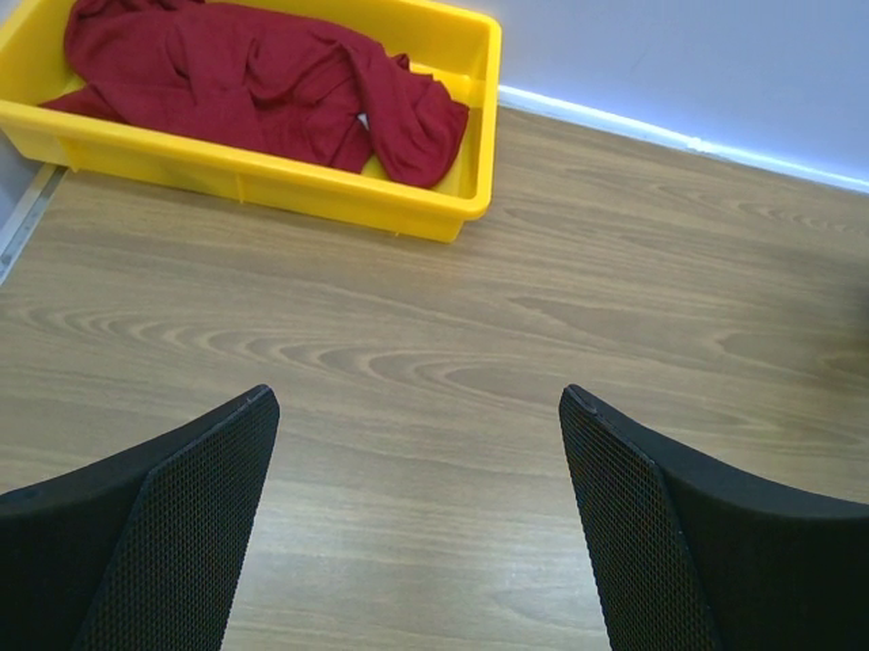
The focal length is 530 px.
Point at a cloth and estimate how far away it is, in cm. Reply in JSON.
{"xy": [234, 75], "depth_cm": 44.2}
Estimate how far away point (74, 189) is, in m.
0.405
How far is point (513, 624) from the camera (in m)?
0.325
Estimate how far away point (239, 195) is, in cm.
41.1
